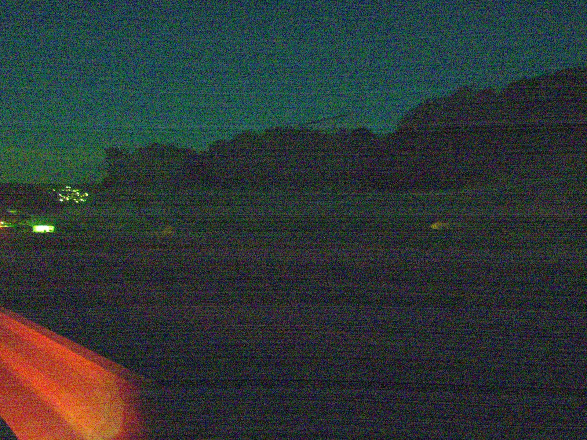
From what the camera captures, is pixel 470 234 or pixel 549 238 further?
pixel 470 234

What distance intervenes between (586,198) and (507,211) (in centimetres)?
1030

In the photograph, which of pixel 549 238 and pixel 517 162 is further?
pixel 517 162

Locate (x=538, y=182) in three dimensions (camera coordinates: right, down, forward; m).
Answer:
(41.13, -6.16, 64.99)

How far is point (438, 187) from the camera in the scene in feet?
266

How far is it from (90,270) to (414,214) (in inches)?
2415

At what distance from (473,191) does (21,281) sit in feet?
234

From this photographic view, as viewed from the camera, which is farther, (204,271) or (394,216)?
(394,216)

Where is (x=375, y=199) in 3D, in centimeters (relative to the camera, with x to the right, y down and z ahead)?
(1630, -398, 7510)

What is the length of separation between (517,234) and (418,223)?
46.6 ft

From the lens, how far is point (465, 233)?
58.0m

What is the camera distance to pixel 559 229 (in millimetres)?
52586

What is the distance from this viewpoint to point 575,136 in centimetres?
8009

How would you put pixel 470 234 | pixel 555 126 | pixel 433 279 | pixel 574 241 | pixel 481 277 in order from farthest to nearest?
pixel 555 126 → pixel 470 234 → pixel 574 241 → pixel 433 279 → pixel 481 277

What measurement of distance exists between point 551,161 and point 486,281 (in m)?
81.6

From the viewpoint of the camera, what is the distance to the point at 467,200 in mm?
66859

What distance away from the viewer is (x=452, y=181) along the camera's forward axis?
77671mm

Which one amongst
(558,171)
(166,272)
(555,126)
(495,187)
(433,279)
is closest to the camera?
(433,279)

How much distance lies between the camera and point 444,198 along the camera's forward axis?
2710 inches

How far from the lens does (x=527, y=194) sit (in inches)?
2496

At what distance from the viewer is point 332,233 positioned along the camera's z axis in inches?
2801

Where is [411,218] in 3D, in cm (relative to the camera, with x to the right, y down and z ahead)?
(2038, -29, 6555)

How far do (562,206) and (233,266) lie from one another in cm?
6301
